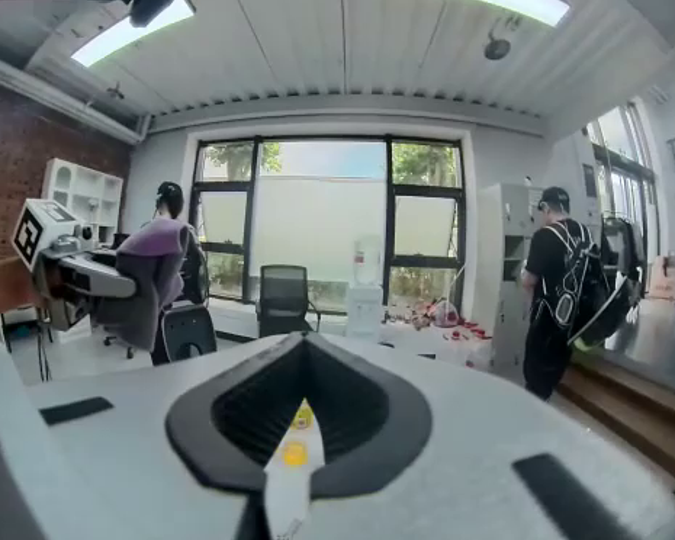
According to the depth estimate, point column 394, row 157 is 251 cm from the camera.
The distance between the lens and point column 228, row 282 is 275 cm.
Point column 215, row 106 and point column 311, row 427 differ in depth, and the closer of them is point column 311, row 427.
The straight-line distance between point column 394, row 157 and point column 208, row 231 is 274 cm.
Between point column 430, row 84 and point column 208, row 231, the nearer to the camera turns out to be point column 430, row 84.
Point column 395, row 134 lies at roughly 239 cm from the camera.
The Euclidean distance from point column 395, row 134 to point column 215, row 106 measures 239 cm.
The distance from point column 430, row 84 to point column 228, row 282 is 345 cm.
